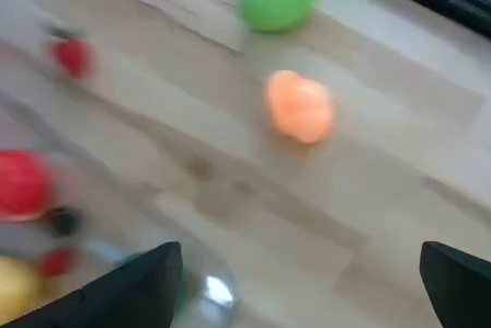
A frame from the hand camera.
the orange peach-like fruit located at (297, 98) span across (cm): 5.8
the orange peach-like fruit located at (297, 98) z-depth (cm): 28.2
